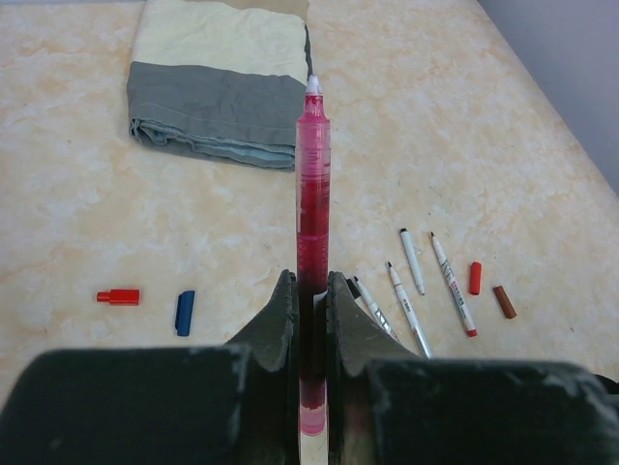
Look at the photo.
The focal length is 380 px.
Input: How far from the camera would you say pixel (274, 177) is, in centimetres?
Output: Roughly 44 centimetres.
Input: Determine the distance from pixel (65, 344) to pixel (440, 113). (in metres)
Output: Roughly 0.56 metres.
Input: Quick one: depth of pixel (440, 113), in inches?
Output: Roughly 23 inches.
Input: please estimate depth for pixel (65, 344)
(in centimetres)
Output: Roughly 32 centimetres.
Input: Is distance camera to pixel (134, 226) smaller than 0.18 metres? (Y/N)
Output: N.
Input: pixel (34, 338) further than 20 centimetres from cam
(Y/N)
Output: Y.
